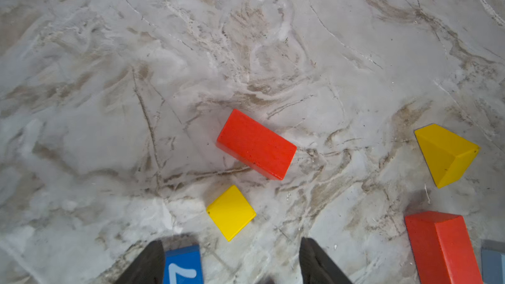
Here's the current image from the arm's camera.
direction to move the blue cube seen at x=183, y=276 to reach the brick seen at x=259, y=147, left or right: right
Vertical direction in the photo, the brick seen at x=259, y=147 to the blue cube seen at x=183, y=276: down.
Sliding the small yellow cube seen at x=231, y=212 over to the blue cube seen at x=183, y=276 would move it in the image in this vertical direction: down.
